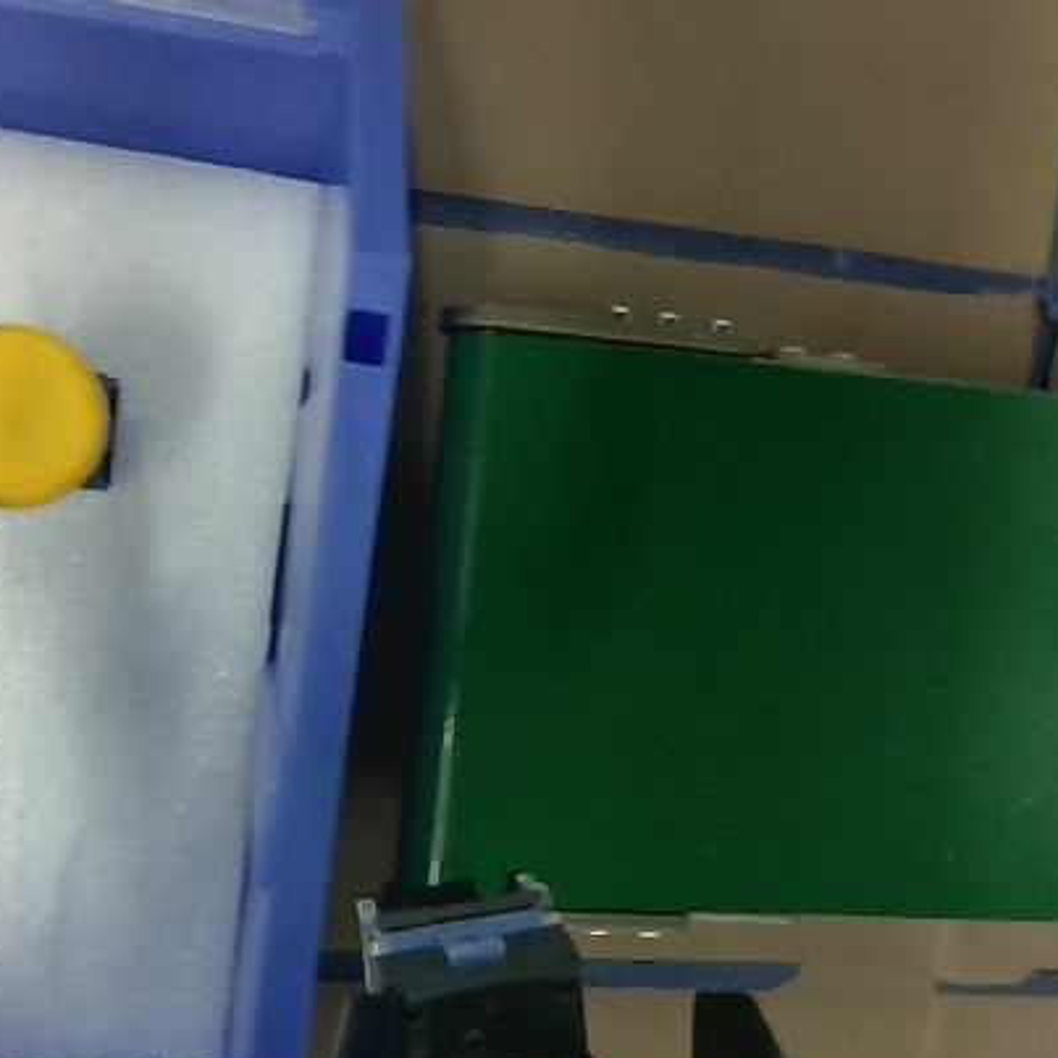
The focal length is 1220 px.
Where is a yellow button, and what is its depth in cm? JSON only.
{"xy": [9, 413], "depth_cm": 25.5}
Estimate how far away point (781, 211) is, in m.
0.39
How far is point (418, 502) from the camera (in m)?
0.37
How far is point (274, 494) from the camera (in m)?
0.34
